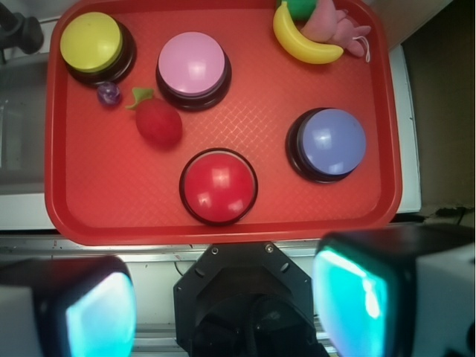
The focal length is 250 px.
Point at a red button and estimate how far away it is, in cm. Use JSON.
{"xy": [217, 185], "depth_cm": 24.2}
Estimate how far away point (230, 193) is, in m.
0.24
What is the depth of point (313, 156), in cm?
25.4
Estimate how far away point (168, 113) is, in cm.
24.6
